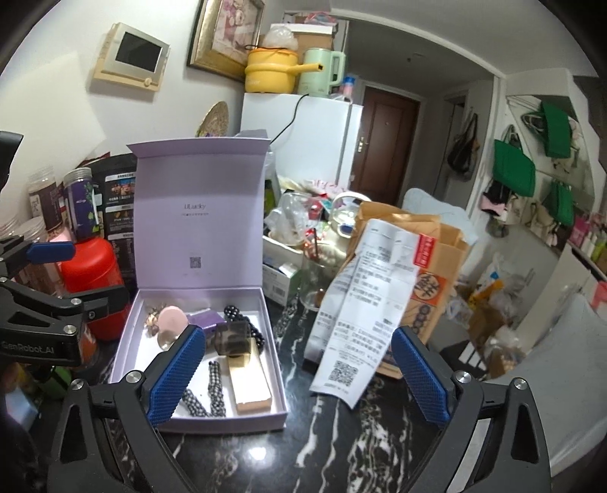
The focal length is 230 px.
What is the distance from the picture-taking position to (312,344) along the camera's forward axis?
312 mm

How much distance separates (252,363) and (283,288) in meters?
0.17

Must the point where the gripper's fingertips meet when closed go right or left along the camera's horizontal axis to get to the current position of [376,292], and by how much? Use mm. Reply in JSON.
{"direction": "right", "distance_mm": 94}

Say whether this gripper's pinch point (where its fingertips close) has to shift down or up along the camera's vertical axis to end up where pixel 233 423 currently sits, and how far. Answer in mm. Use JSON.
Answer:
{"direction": "down", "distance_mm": 146}

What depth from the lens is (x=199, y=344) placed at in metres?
0.10

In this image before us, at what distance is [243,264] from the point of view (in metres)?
0.37

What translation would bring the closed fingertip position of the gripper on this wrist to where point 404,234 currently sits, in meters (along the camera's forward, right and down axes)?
(0.115, 0.118, -0.063)

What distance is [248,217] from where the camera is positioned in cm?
36.2

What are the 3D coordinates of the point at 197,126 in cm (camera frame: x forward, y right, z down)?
(70.3, -37.7, -48.9)

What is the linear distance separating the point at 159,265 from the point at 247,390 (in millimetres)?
238

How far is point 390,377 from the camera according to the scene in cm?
32.5

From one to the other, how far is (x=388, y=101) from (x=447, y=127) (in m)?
1.13

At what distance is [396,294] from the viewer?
263 mm

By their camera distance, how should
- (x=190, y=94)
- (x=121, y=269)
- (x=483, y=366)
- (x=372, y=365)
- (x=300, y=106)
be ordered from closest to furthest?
1. (x=372, y=365)
2. (x=121, y=269)
3. (x=190, y=94)
4. (x=300, y=106)
5. (x=483, y=366)

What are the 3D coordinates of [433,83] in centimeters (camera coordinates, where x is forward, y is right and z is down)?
(197.1, 170.2, -222.9)

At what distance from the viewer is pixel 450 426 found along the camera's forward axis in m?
0.04

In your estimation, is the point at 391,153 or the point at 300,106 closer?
the point at 300,106

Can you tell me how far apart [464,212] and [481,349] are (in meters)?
1.16

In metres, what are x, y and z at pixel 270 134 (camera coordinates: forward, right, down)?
(0.871, -0.119, -0.516)

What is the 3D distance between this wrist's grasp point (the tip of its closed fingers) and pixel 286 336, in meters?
0.27

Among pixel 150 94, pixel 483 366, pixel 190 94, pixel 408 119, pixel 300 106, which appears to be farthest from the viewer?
pixel 408 119

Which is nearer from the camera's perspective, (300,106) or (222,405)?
(222,405)

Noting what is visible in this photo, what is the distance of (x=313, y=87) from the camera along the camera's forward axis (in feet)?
2.55

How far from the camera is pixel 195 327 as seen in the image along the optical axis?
0.10 meters

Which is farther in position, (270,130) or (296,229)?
(270,130)

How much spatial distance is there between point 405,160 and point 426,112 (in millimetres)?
894

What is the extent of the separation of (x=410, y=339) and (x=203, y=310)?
14.21 inches
